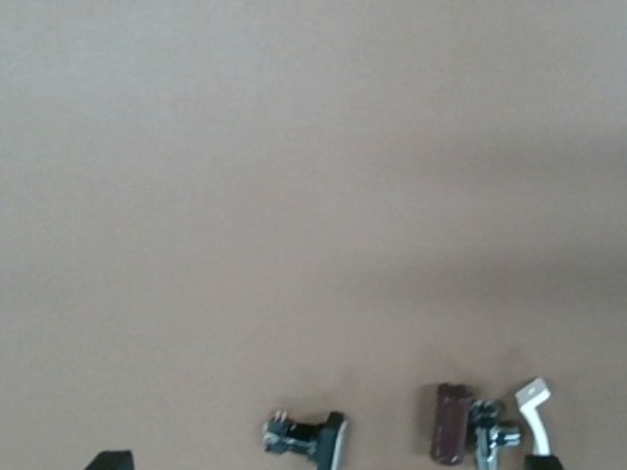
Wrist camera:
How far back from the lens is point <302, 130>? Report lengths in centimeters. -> Depth: 50.6 cm.
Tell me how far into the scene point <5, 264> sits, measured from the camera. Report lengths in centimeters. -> Looks like 54.7 cm.
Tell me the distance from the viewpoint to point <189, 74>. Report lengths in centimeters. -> The camera is 50.3 cm from point <189, 74>.
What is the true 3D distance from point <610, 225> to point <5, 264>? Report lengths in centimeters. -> I'd say 48.2 cm.
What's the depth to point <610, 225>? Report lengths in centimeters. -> 50.5 cm or so.
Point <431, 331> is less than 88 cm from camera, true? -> Yes
